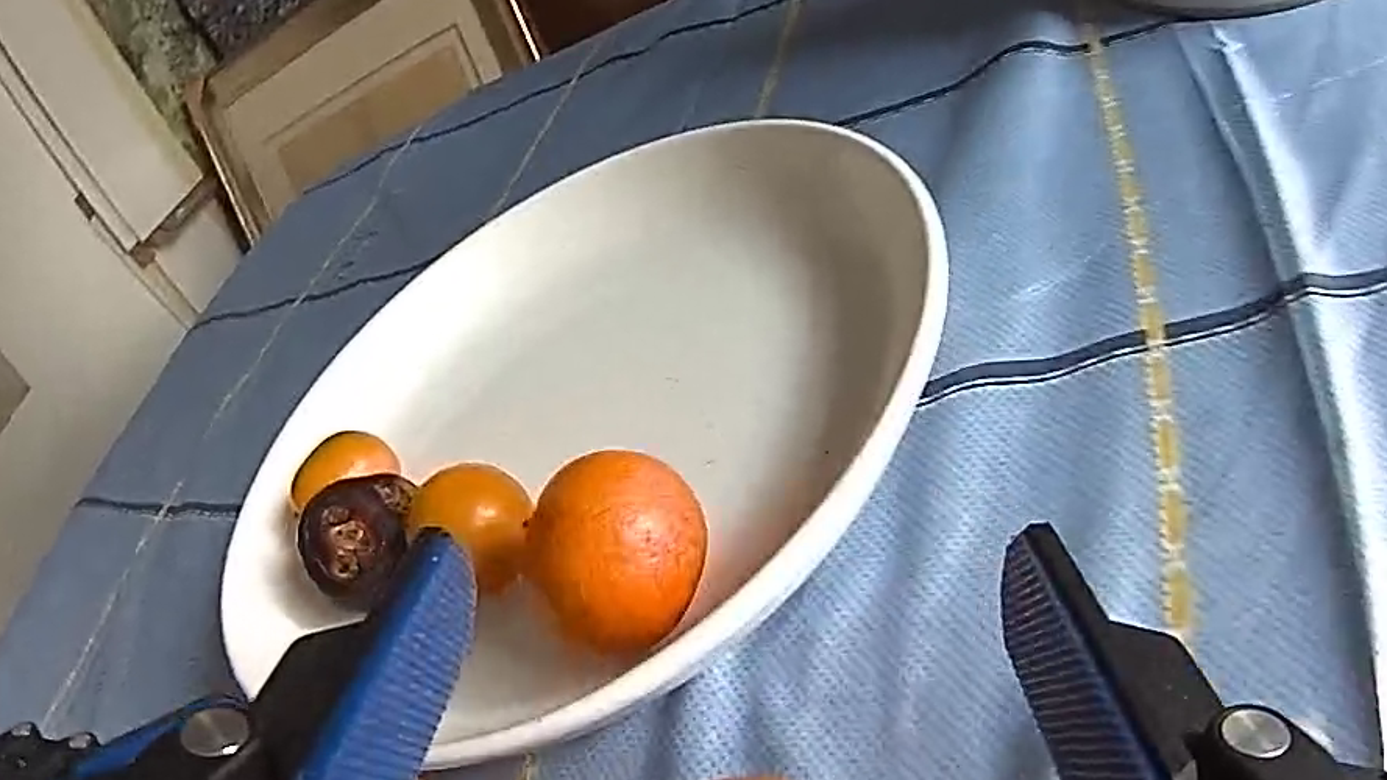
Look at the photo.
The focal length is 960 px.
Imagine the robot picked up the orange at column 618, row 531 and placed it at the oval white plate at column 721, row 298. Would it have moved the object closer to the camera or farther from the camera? farther
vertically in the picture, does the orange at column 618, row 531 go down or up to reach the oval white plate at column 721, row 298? up
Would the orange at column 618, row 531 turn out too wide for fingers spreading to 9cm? no
